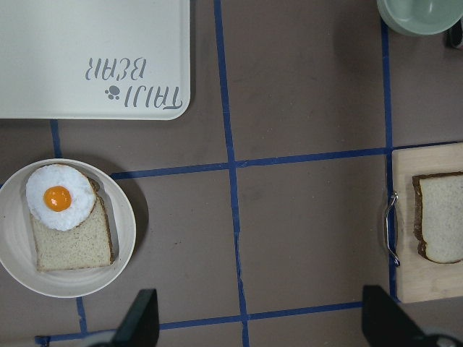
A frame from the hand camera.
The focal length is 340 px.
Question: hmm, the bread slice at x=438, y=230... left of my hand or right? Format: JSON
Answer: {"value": "right"}

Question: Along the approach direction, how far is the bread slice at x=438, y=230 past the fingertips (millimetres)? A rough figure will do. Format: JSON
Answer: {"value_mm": 327}

